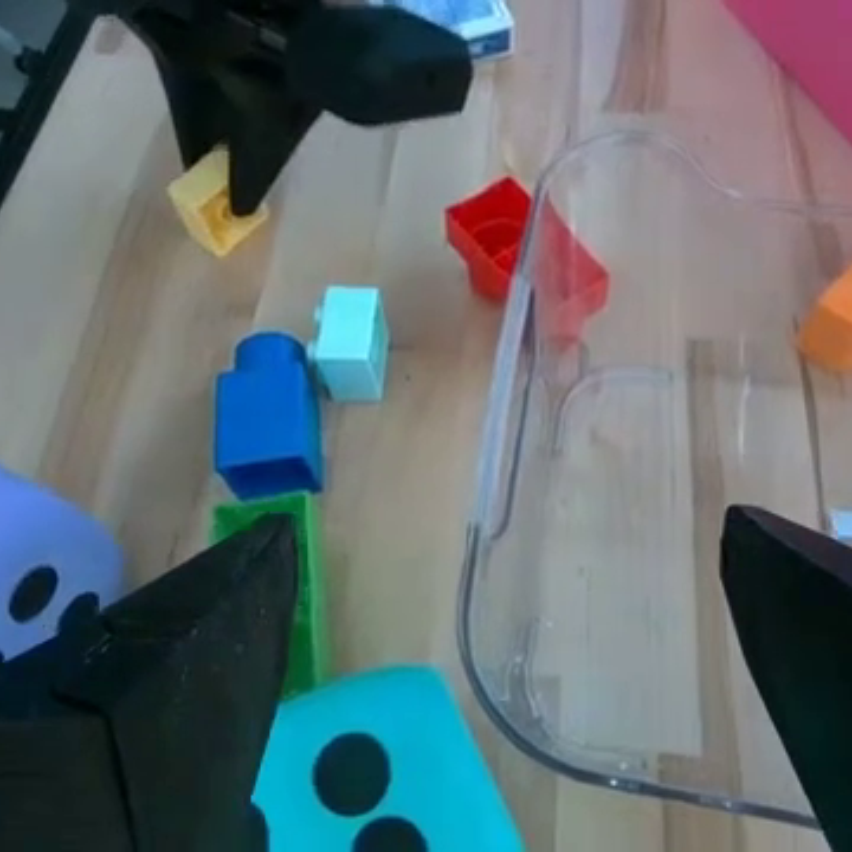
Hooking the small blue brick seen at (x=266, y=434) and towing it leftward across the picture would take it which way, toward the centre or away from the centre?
Away from the centre
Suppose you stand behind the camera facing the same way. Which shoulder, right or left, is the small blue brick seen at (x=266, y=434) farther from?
Right
